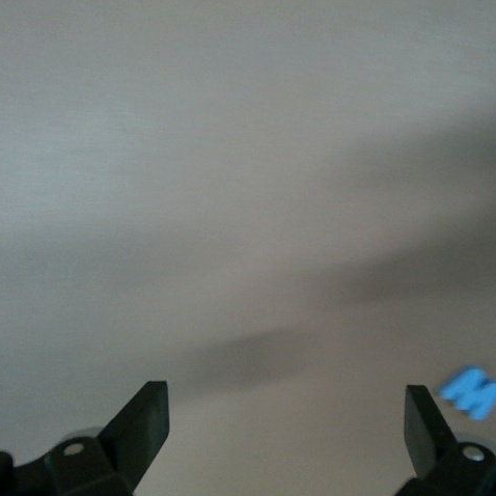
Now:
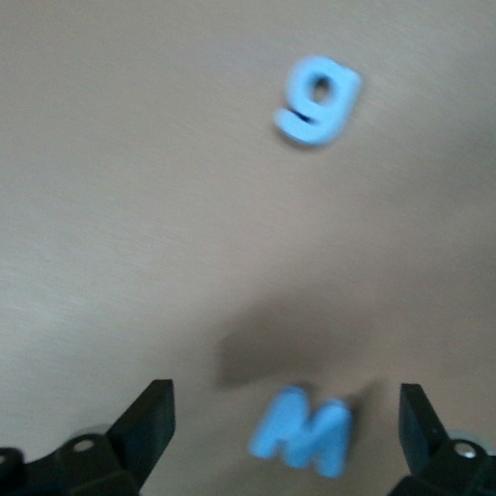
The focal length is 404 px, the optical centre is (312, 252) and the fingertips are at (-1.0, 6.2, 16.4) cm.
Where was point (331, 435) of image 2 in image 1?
[487, 396]
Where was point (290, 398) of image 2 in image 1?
[473, 371]
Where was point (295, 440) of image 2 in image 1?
[468, 394]
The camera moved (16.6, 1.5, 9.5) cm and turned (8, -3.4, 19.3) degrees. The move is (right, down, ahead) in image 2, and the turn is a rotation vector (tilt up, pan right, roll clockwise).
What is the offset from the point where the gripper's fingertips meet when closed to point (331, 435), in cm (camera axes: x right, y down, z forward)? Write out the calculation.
Same point in image 1: (487, 396)
Lens distortion: small
Without the rotation = (487, 396) rotated by (-8, 3.4, -19.3) degrees = (577, 390)
Disparity in x = 577 - 331 = 246 px
Pixels from centre = 577 - 312 = 265 px
Depth = (focal length * move right - pixels from centre * move ahead) / disparity = (404 * 16.6 - 265 * 9.5) / 246 = (6706.4 - 2517.5) / 246 = 4188.9 / 246 = 17.0 cm
Right of the camera = (x - centre x) * depth / focal length = (331 - 312) * 17.0 / 404 = 0.8 cm
Down from the camera = (y - centre y) * depth / focal length = (435 - 252) * 17.0 / 404 = 7.7 cm
From the fingertips = (right, down, depth) - fingertips = (0.8, 7.7, 17.0) - (-1.0, 6.2, 16.4) = (1.8, 1.5, 0.6) cm
Between the fingers? maybe
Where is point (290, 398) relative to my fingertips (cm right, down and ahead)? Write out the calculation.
Same point in image 1: (473, 371)
Lens distortion: small
Without the rotation = (473, 371) rotated by (-8, 3.4, -19.3) degrees = (552, 369)
Disparity in x = 552 - 290 = 262 px
Pixels from centre = 552 - 312 = 240 px
Depth = (focal length * move right - pixels from centre * move ahead) / disparity = (404 * 16.6 - 240 * 9.5) / 262 = (6706.4 - 2280) / 262 = 4426.4 / 262 = 16.9 cm
Right of the camera = (x - centre x) * depth / focal length = (290 - 312) * 16.9 / 404 = -0.9 cm
Down from the camera = (y - centre y) * depth / focal length = (398 - 252) * 16.9 / 404 = 6.1 cm
From the fingertips = (right, down, depth) - fingertips = (-0.9, 6.1, 16.9) - (-1.0, 6.2, 16.4) = (0.1, -0.1, 0.5) cm
Between the fingers? yes
